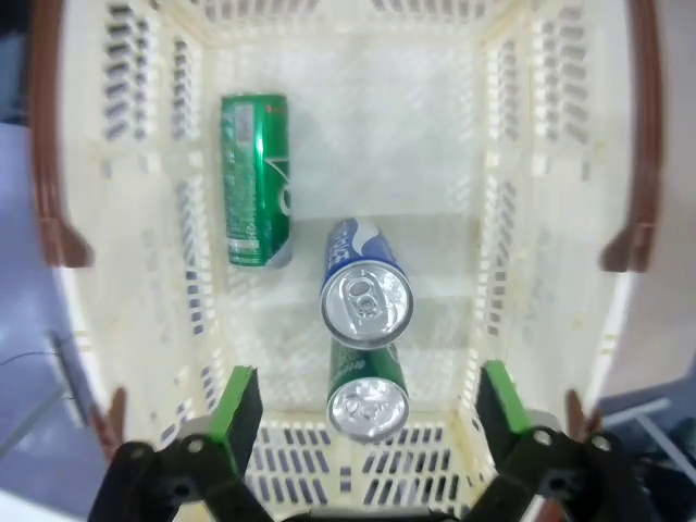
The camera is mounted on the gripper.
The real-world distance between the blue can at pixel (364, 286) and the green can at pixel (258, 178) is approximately 11.8 centimeters.
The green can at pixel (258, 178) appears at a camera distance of 26.7 centimeters.
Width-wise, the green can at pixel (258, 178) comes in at 4.8 centimeters.
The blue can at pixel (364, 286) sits 20.6 centimeters from the camera.
